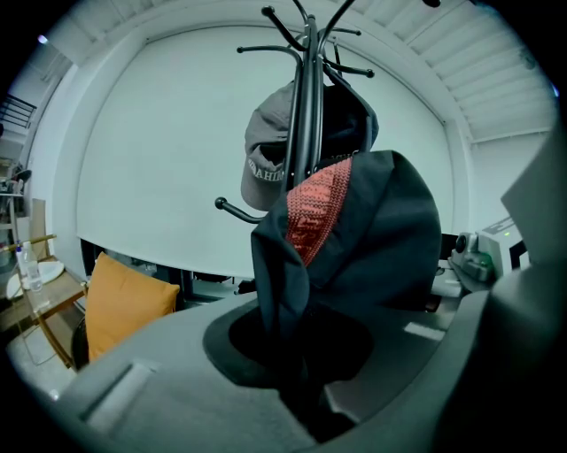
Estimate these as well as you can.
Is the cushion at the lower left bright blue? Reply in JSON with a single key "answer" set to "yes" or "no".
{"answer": "no"}
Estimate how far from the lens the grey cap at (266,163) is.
about 19.8 centimeters
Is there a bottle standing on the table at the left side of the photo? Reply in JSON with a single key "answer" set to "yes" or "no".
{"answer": "yes"}
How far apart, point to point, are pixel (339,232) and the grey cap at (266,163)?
about 16.2 centimeters
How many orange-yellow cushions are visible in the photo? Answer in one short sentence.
There is one orange-yellow cushion.
